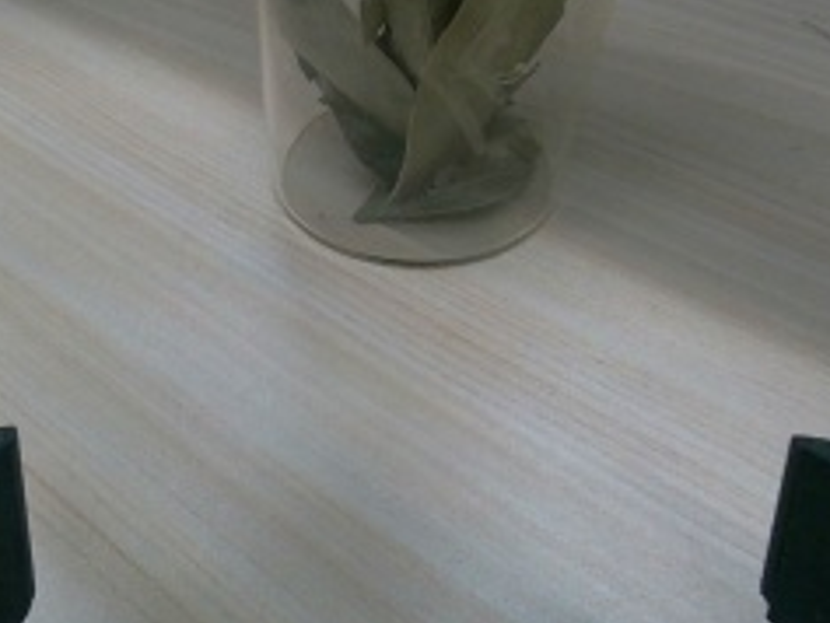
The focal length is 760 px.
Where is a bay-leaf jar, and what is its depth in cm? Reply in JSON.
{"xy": [425, 75], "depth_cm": 13.2}
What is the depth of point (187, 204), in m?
0.171
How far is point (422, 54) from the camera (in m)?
0.129
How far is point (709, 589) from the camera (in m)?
0.116
